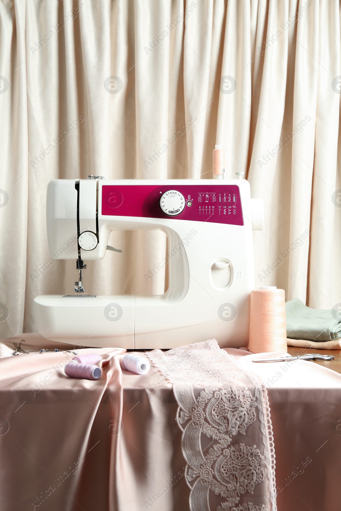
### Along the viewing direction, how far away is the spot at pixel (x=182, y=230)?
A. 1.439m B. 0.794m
B

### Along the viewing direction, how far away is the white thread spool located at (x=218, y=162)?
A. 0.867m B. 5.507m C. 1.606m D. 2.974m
A

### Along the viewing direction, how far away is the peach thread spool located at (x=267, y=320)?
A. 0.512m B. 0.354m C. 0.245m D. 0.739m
D

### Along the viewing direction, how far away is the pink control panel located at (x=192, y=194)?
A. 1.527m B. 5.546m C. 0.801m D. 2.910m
C

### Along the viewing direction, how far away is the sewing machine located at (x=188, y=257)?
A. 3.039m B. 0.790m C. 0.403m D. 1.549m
B

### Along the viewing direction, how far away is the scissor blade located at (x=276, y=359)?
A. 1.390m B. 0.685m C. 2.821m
B

